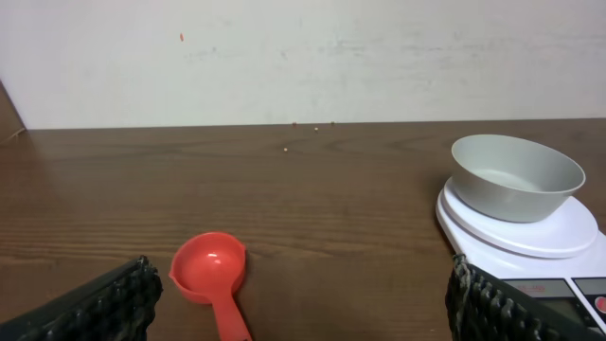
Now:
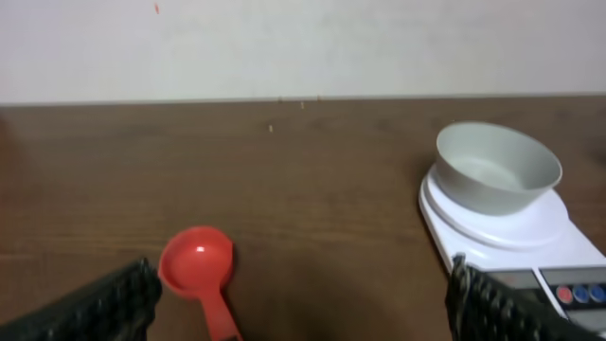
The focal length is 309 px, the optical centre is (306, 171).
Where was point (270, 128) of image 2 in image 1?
[284, 150]
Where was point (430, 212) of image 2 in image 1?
[448, 222]
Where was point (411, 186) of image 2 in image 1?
[427, 201]
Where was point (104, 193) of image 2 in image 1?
[121, 205]
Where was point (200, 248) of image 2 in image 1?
[211, 253]
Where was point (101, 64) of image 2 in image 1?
[128, 91]
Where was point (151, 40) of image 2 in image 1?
[175, 67]
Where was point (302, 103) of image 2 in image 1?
[316, 127]
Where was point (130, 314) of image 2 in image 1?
on the gripper
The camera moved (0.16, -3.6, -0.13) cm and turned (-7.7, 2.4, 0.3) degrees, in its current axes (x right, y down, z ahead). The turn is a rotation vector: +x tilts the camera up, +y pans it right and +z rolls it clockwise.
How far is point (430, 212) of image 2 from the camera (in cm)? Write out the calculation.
In image 1: (448, 222)
Lens distortion: small
Without the rotation = (448, 222) rotated by (7.7, -2.4, -0.3) degrees = (431, 179)
Shift in y = 179 - 212 = -33 px
Pixels from centre = 179 - 171 = 8 px
Depth = (focal length × move down - pixels from centre × move ahead) / shift = (309 × (-3.6) - 8 × (-0.13)) / (-33) = (-1112.4 - (-1.04)) / (-33) = -1111.36 / (-33) = 33.7 cm
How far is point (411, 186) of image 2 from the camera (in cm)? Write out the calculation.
In image 1: (427, 201)
Lens distortion: small
Without the rotation = (427, 201) rotated by (7.7, -2.4, -0.3) degrees = (412, 159)
Shift in y = 159 - 186 = -27 px
Pixels from centre = 159 - 171 = -12 px
Depth = (focal length × move down - pixels from centre × move ahead) / shift = (309 × (-3.6) - (-12) × (-0.13)) / (-27) = (-1112.4 - 1.56) / (-27) = -1113.96 / (-27) = 41.3 cm
